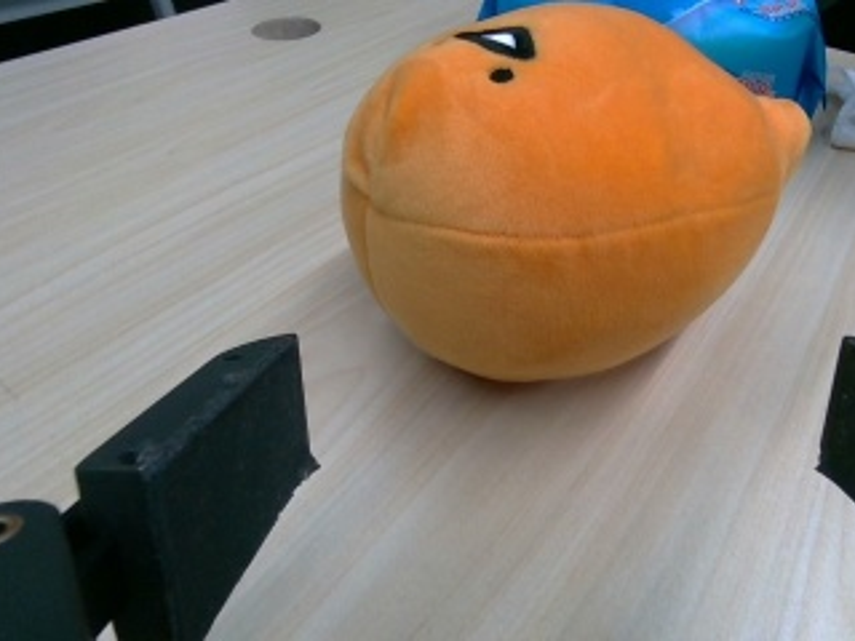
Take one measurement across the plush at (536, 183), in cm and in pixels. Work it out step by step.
Actual size ≈ 11.2 cm
Opposite edges: (376, 87), (719, 293)
Apparent size = √((719 − 376)² + (293 − 87)²) = 400 px
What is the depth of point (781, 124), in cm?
18.0
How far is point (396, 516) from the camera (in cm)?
17.0
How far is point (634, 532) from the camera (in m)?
0.17
